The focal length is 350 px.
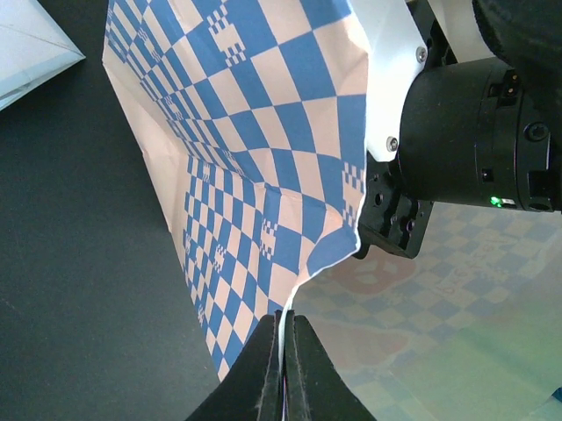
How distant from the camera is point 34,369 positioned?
28.3 centimetres

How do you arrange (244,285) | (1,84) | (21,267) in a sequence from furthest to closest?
(21,267) > (1,84) > (244,285)

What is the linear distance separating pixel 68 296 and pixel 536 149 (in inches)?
13.15

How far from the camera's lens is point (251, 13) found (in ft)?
0.292

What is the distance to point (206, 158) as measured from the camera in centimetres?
20.5

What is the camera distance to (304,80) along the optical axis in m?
0.088

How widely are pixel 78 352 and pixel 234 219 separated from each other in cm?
22.9

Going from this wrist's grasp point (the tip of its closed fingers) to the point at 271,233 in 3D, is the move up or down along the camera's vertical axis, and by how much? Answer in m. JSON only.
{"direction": "up", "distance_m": 0.025}

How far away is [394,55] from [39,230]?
302mm

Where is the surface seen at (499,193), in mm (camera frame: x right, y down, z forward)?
(75, -7, 117)

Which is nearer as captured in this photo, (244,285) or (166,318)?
(244,285)

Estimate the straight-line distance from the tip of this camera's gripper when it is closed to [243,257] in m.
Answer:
0.060

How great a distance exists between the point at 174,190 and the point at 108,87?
0.370 feet

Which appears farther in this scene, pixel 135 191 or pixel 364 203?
pixel 135 191

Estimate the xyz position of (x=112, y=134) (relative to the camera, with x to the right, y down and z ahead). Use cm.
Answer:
(-15.1, -7.0, 30.4)

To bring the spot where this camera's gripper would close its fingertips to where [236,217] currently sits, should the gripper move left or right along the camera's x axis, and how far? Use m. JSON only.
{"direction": "left", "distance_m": 0.022}

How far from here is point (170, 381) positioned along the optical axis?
31.6 centimetres

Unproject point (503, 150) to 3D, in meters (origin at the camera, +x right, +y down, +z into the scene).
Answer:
(0.071, -0.020, 0.109)

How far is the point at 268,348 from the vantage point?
0.229 ft

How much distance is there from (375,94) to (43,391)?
1.125 feet

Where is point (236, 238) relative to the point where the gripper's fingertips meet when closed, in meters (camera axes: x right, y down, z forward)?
(-0.022, -0.021, 0.066)

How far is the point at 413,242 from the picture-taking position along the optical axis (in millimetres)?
167

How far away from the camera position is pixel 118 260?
0.304m

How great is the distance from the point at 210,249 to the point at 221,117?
0.083 metres

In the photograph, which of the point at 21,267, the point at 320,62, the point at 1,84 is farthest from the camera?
the point at 21,267

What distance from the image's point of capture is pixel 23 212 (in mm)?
283

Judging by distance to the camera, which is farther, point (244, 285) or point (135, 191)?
point (135, 191)
